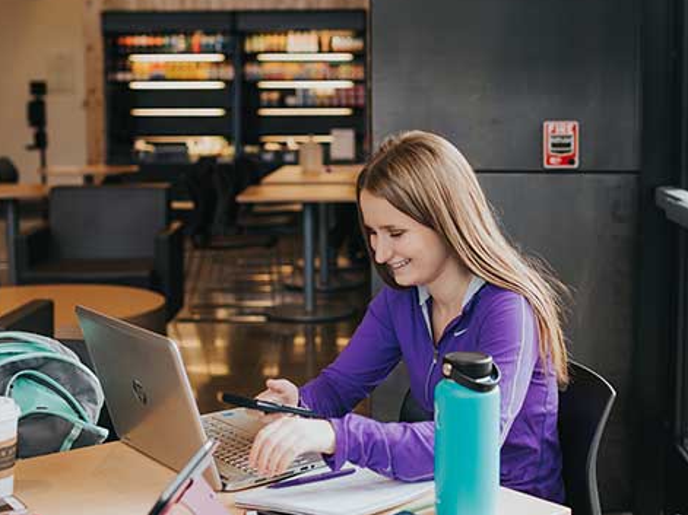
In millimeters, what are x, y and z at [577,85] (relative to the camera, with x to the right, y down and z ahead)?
(730, -538, 4052)

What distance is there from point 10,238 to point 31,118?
5.41 metres

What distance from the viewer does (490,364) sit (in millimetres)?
1886

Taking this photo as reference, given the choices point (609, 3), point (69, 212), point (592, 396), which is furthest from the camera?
point (69, 212)

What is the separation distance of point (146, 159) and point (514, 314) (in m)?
11.4

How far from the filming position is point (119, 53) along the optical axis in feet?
45.3

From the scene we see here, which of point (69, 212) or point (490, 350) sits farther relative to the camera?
point (69, 212)

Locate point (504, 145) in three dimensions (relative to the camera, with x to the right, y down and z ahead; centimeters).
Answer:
(51, -35, 410)

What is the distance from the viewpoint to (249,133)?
1382cm

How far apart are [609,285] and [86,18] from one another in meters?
10.5

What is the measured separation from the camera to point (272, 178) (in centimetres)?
890

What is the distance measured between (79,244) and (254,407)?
5.38 meters

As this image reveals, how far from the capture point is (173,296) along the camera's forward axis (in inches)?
283

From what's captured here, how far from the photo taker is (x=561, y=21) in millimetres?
4032

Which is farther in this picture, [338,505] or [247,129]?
[247,129]

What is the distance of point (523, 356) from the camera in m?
2.32

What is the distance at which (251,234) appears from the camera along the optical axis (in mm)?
10049

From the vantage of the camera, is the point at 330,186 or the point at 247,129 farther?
the point at 247,129

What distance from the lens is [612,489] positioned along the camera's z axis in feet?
13.9

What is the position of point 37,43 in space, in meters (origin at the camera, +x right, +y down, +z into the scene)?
(-3.30, -2.32, 14.33)

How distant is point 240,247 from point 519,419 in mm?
6494

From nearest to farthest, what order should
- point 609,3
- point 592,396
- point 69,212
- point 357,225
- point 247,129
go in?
point 592,396
point 609,3
point 69,212
point 357,225
point 247,129

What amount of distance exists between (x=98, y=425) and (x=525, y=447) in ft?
3.07
